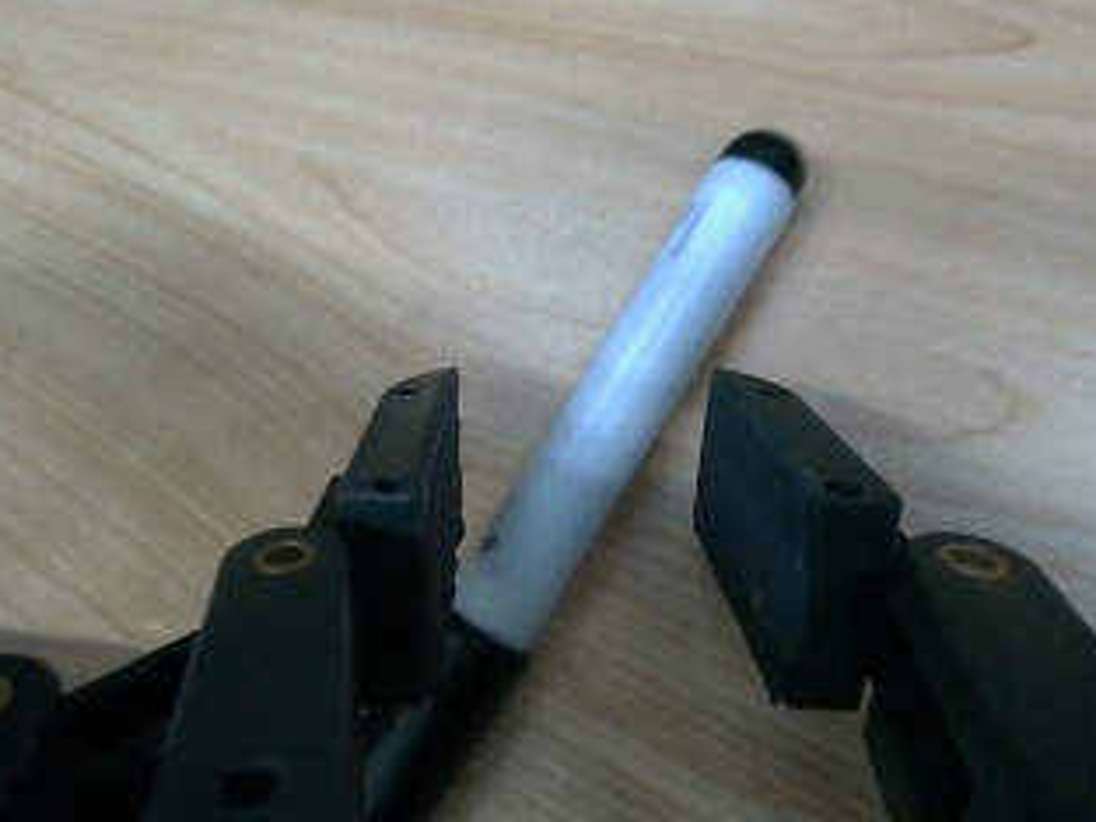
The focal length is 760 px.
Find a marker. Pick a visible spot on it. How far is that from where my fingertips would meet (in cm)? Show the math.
Where the fingertips would meet: pixel (567, 446), depth ≈ 11.2 cm
Marker: pixel (705, 267), depth ≈ 11.6 cm
Forward = object depth - fingertip depth = 11.6 - 11.2 = 0.4 cm
Right of the fingertips ≈ 2.1 cm
Down from the fingertips ≈ -2.7 cm
Total distance = √(forward² + right² + down²) = √(0.4² + 2.1² + (-2.7)²) = 3.4 cm
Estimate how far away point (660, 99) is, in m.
0.143
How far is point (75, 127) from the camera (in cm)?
18.9
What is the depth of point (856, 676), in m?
0.075
